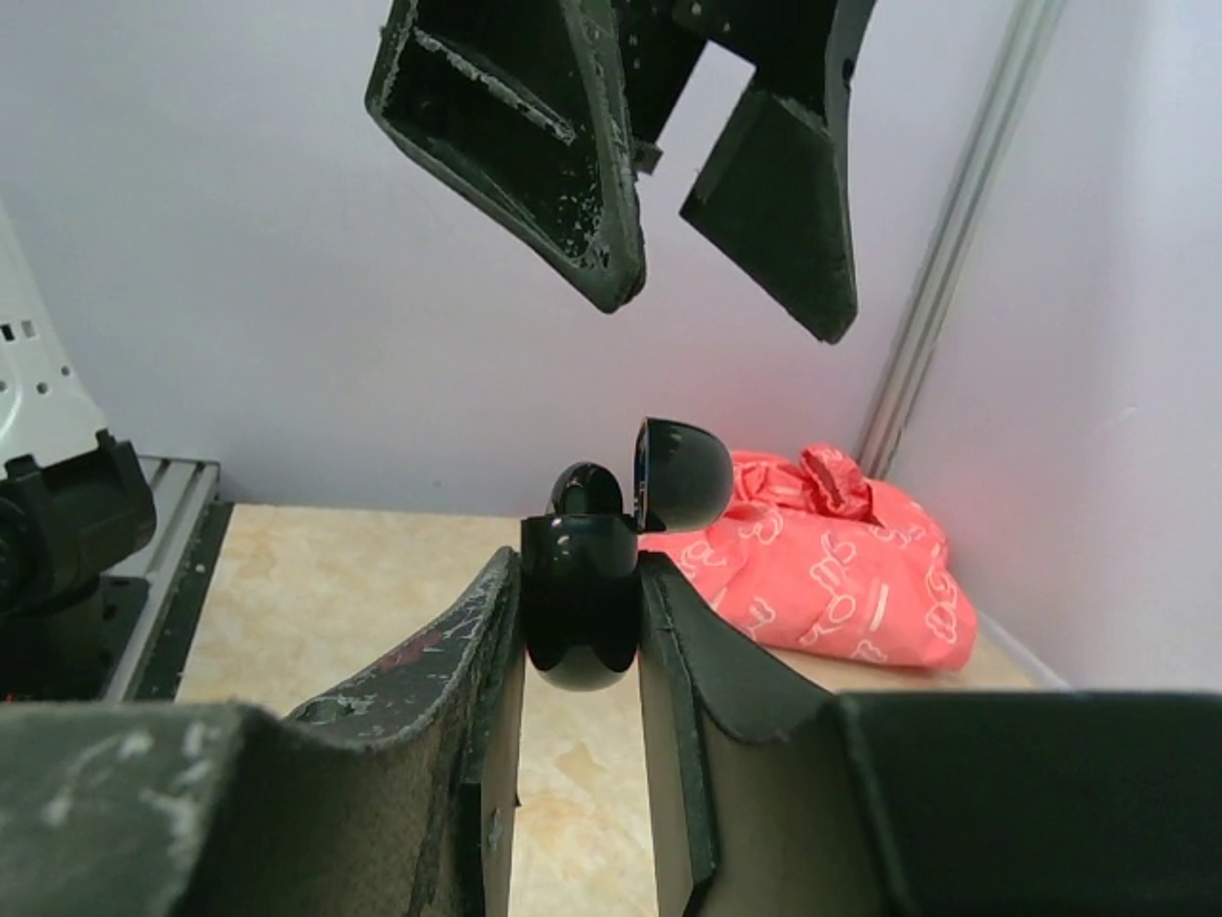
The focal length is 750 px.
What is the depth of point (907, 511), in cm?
81.9
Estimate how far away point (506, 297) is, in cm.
73.5
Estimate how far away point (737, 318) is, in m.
0.814
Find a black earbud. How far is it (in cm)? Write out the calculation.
Position in the image: (579, 549)
Edge pixels: (534, 663), (677, 424)
Size in pixels = sqrt((677 - 534)^2 + (663 - 424)^2) = 279 px
Actual size ≈ 4.8 cm
Depth = focal length * actual size / size in pixels = 750 * 4.8 / 279 = 12.9 cm
